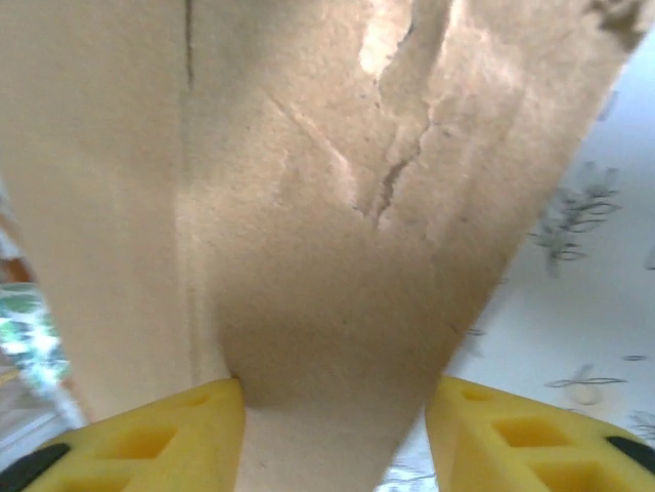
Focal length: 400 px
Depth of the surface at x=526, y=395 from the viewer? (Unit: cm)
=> approximately 11.2 centimeters
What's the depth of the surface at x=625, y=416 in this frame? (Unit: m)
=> approximately 0.097 meters
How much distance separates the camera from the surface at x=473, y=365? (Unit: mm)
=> approximately 120 millimeters
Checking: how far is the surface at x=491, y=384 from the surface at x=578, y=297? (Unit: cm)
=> approximately 4.0 centimeters
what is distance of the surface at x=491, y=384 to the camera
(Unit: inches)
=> approximately 4.7 inches
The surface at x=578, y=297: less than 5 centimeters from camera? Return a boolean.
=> false
